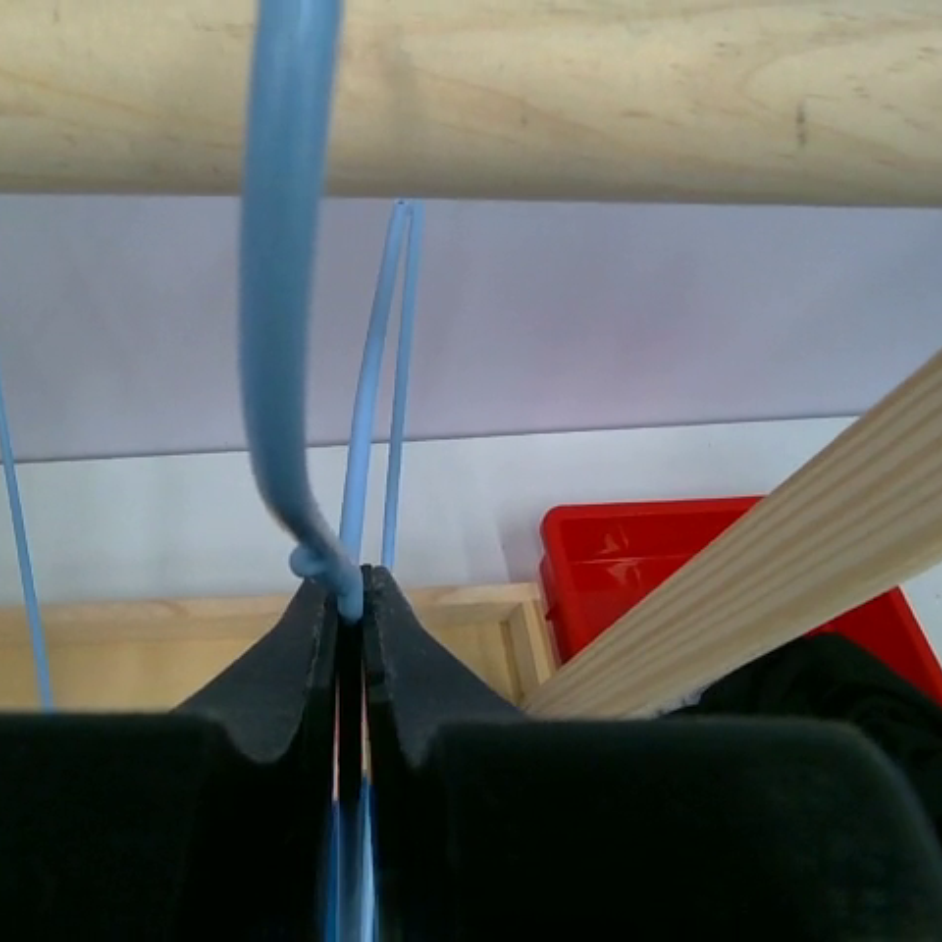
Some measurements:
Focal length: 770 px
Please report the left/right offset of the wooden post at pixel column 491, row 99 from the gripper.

Right 1.7 centimeters

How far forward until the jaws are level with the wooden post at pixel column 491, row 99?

1.2 centimeters

